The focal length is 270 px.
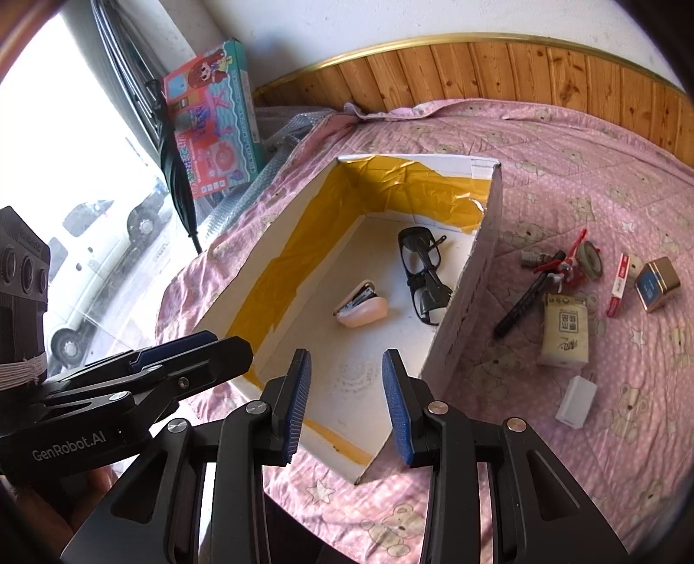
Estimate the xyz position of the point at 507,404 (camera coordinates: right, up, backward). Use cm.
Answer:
(15.8, -11.2, -20.4)

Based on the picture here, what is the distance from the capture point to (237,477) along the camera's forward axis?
0.048 metres

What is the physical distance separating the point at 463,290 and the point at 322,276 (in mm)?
240

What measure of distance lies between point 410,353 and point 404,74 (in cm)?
72.3

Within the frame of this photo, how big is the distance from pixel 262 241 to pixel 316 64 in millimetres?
737

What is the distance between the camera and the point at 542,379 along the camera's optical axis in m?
0.200

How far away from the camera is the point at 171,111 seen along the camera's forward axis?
0.593 meters

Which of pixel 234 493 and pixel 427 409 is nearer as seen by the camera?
pixel 234 493

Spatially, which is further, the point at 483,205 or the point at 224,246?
the point at 224,246

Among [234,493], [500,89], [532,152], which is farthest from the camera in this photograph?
[500,89]

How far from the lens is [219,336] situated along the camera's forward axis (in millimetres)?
279

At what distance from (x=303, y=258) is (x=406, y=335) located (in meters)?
0.166

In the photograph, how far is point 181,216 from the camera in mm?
613

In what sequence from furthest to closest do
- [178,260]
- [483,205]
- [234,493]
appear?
1. [178,260]
2. [483,205]
3. [234,493]

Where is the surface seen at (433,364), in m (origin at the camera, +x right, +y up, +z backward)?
(0.059, -0.050, -0.163)

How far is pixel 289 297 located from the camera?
0.350 m

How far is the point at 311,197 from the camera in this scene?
1.102ft

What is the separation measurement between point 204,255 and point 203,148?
1.354 feet

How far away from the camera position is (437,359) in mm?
168

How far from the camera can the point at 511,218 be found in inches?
12.70

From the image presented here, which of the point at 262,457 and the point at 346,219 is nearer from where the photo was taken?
the point at 262,457

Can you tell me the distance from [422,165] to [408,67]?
500 millimetres

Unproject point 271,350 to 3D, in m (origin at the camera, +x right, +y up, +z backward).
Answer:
(-0.097, -0.085, -0.347)
